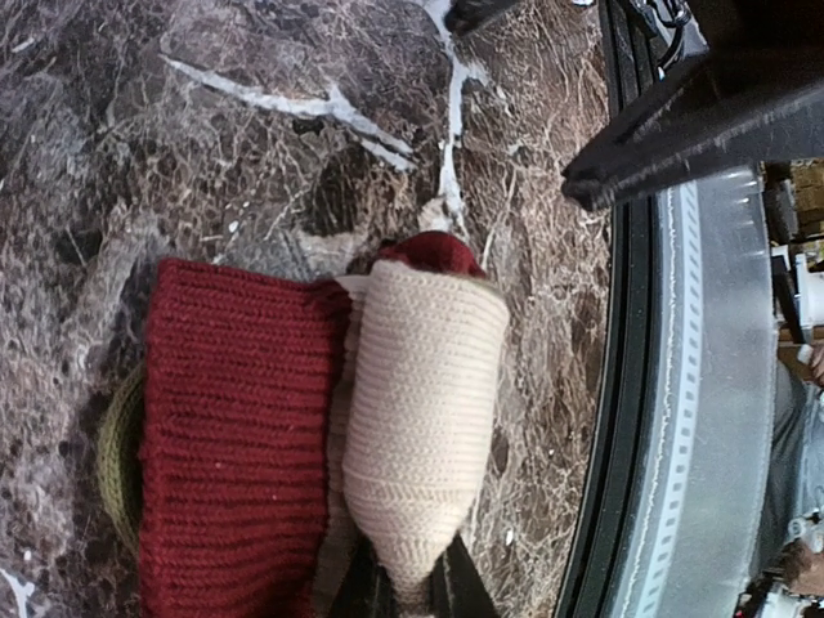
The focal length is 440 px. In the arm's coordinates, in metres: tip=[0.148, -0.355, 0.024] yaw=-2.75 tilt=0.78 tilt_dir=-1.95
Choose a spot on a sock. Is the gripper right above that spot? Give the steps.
Sock: at (245, 354)
Going straight down, the gripper lands at: (374, 521)
Gap right in the picture ≈ -0.035 m
Gap up in the picture ≈ 0.043 m
Picture right, in the arm's axes = (cos(yaw), sin(yaw)) = (cos(-2.75), sin(-2.75)) = (-0.924, -0.382)
Picture up, in the arm's axes = (-sin(yaw), cos(yaw)) = (0.382, -0.924)
Move = gap right × picture right + gap up × picture up = -0.035 × (-0.924, -0.382) + 0.043 × (0.382, -0.924) = (0.049, -0.026) m
Goal = tip + move = (0.148, -0.355) + (0.049, -0.026) = (0.197, -0.381) m
Length of the move = √(0.049² + (-0.026)²) = 0.055 m
Lined up (within 0.02 m)? 0.055 ≥ 0.02, so no
